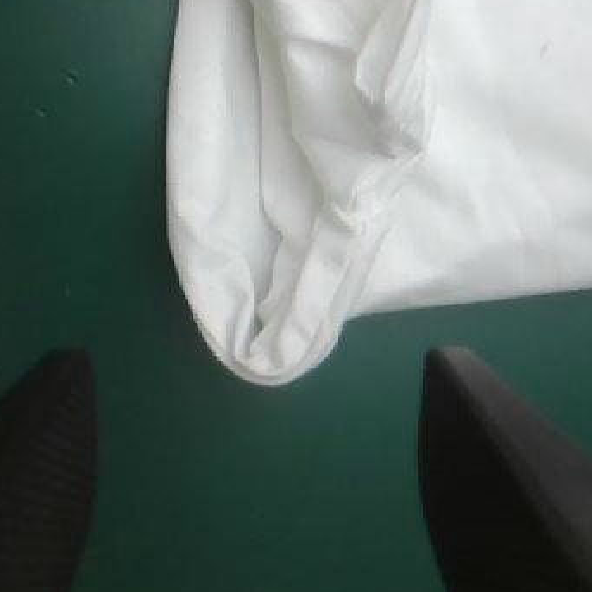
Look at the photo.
- jaw alignment to the cloth at 496,56 (cm; use signs: + is right and down): [7.4, -1.6]
- the cloth at 496,56 forward distance from tips along the approach axis (cm): 16.0
